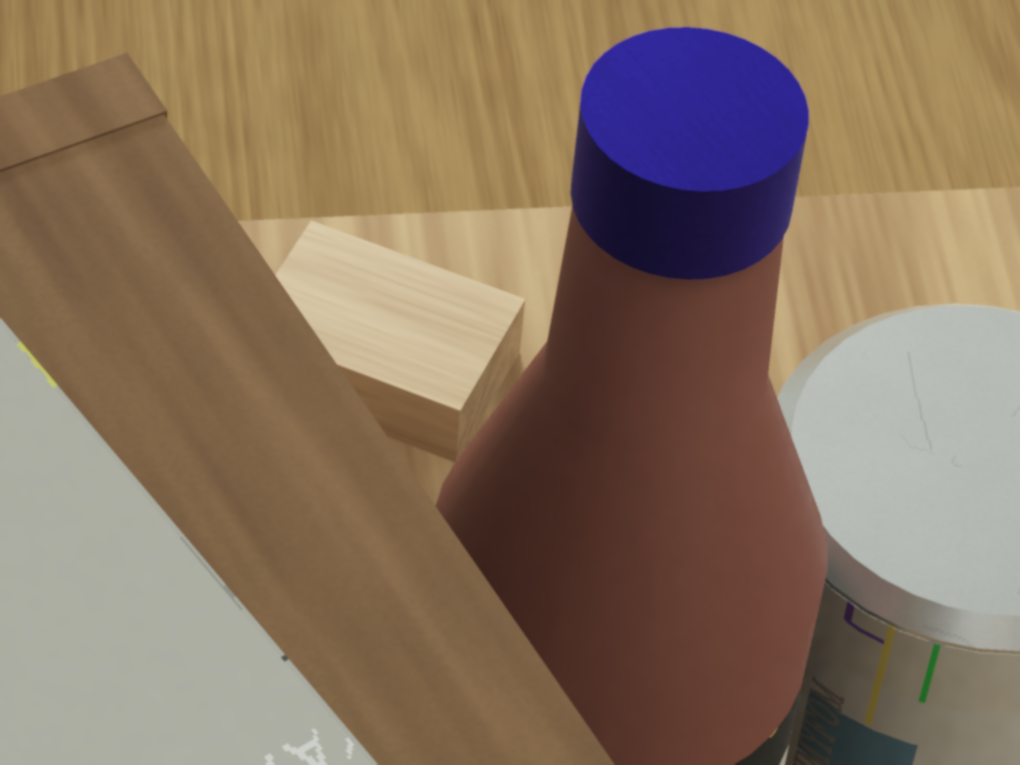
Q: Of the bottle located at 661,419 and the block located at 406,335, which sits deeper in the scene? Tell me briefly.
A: The block sits farther back.
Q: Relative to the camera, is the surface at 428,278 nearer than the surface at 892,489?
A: Nope.
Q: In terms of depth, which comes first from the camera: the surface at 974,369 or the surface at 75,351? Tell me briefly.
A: Should be the surface at 75,351.
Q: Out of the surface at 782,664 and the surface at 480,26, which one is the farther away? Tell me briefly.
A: The surface at 480,26 is the more distant one.
